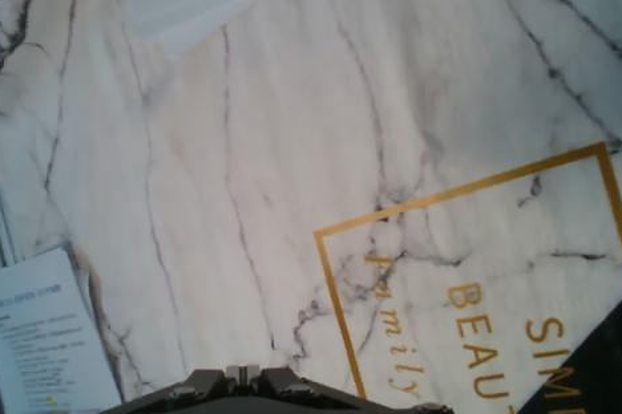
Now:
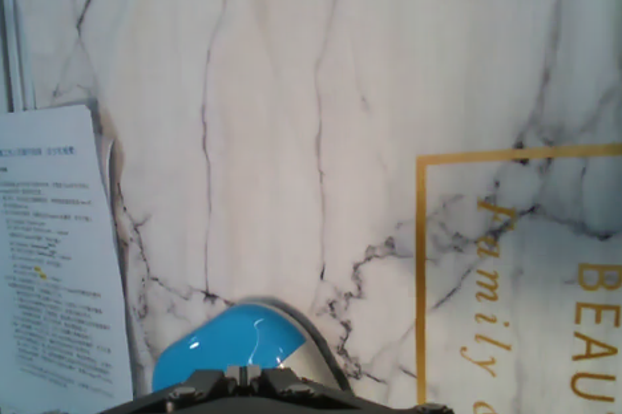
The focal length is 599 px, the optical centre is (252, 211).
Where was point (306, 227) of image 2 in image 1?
[249, 308]
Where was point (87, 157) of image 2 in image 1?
[70, 290]
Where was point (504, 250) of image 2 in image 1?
[393, 290]
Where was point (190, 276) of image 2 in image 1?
[173, 373]
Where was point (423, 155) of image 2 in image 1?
[317, 230]
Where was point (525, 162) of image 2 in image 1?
[386, 219]
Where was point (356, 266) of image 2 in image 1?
[295, 330]
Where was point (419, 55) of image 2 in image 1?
[293, 157]
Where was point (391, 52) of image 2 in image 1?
[273, 159]
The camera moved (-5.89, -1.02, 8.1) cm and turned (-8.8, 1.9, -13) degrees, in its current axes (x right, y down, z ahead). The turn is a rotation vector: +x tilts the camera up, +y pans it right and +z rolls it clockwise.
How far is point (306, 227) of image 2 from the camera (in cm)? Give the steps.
Same point in image 1: (249, 308)
Lens distortion: small
Without the rotation = (249, 308) rotated by (8.8, -1.9, 13) degrees = (218, 211)
Parallax in x = 218 - 306 = -88 px
Pixels from centre = 218 - 252 = -34 px
Depth = (focal length * move right - pixels from centre * move ahead) / parallax = (599 * (-5.89) - (-34) * 8.1) / (-88) = (-3528.11 - (-275.4)) / (-88) = -3252.71 / (-88) = 37.0 cm
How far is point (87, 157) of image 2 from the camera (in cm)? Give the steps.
Same point in image 1: (70, 290)
Lens distortion: small
Without the rotation = (70, 290) rotated by (8.8, -1.9, 13) degrees = (46, 153)
Parallax in x = 46 - 87 = -41 px
Pixels from centre = 46 - 252 = -206 px
Depth = (focal length * move right - pixels from centre * move ahead) / parallax = (599 * (-5.89) - (-206) * 8.1) / (-41) = (-3528.11 - (-1668.6)) / (-41) = -1859.51 / (-41) = 45.4 cm
